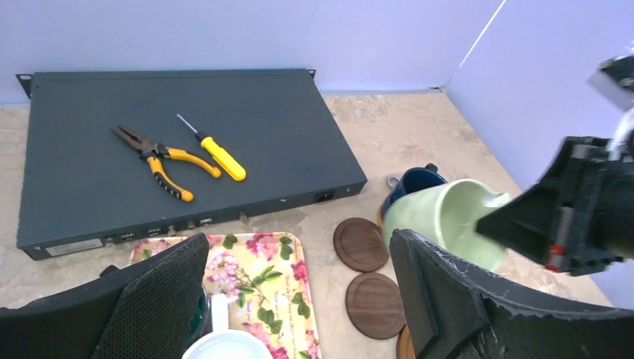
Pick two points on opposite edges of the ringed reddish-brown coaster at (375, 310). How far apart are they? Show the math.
Real span ≈ 8.7 cm
Edges: (365, 273), (382, 339)
Span in the image = √((382 - 365)² + (339 - 273)²) = 68 px
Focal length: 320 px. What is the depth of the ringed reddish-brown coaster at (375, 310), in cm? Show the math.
Distance from the camera = focal length · real span / span in the image = 320 · 8.7 / 68 = 40.9 cm
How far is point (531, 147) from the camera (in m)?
0.684
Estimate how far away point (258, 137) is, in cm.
50.8
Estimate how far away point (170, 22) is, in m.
0.491
